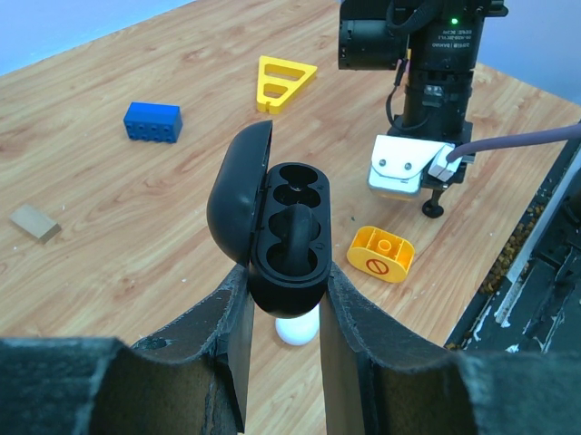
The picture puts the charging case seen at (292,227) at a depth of 4.5 inches.
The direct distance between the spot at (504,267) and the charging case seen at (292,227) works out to 16.2 inches.
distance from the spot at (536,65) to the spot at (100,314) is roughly 30.9 inches
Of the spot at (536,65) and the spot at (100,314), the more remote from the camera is the spot at (536,65).
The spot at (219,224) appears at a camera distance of 4.1 inches.
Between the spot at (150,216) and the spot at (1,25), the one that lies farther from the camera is the spot at (1,25).
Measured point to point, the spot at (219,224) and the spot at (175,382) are 2.5 inches apart.
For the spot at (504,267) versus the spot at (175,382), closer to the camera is the spot at (175,382).
